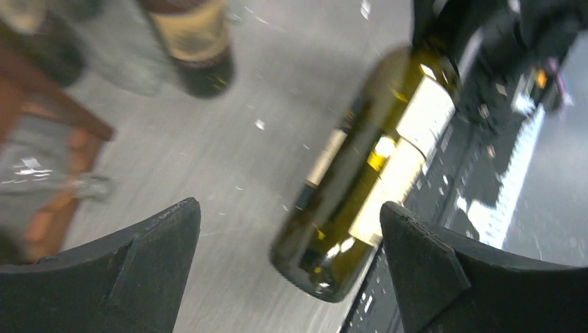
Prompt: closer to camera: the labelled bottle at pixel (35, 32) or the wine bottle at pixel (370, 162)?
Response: the wine bottle

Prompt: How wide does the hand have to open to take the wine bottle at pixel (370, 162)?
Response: 6.9cm

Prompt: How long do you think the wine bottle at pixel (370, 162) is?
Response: 20.8cm

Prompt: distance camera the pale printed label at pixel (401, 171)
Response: 21.4cm

